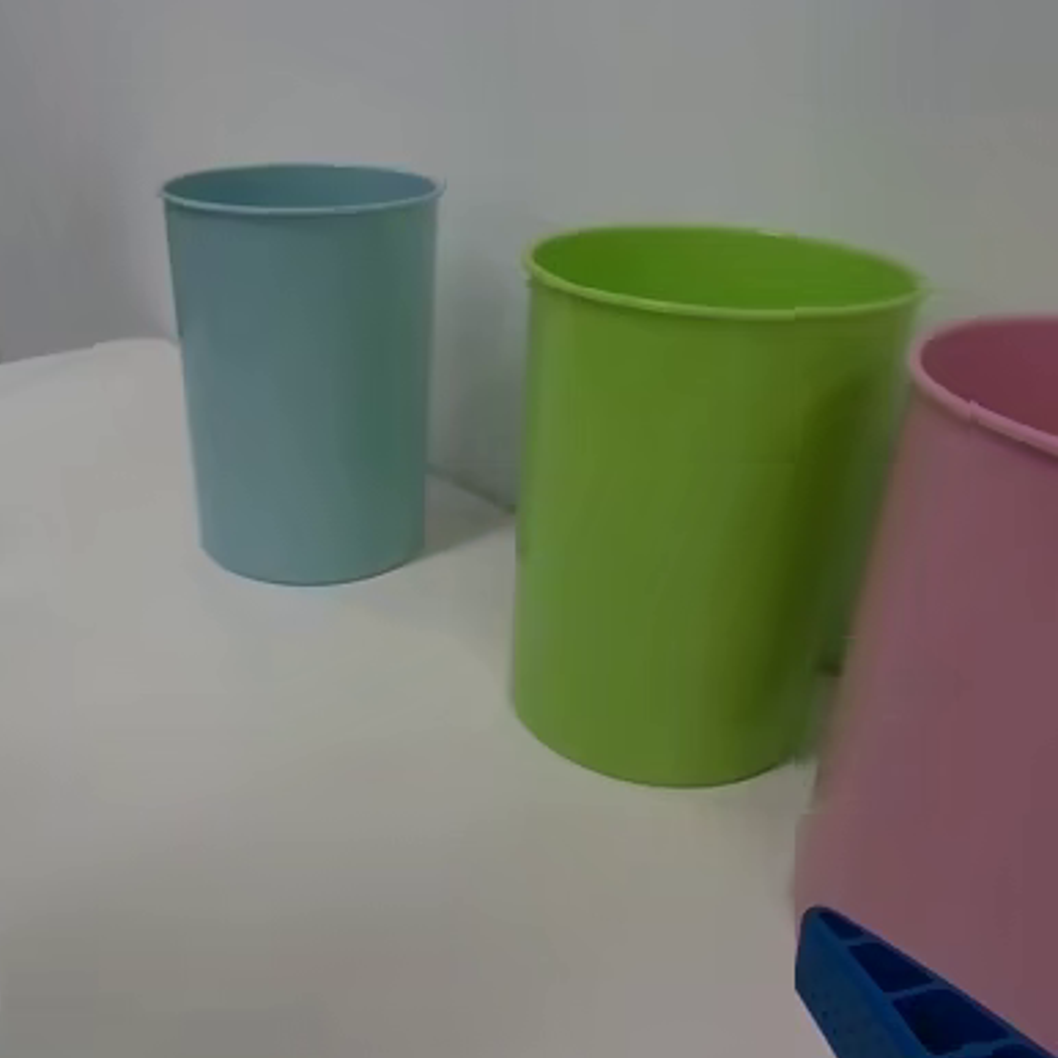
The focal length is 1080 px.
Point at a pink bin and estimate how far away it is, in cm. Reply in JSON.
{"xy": [936, 793], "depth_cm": 34.8}
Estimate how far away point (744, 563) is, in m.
0.440
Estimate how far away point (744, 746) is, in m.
0.496
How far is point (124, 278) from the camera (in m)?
1.125
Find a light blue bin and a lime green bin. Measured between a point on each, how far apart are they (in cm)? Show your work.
Light blue bin: at (305, 330), depth ≈ 58.1 cm
Lime green bin: at (700, 464), depth ≈ 41.8 cm
Offset in the image plane ≈ 19.3 cm
Depth offset = 58.1 − 41.8 = 16.3 cm
Distance = √(offset in the image plane² + depth offset²) = √(19.3² + 16.3²) = 25.3 cm
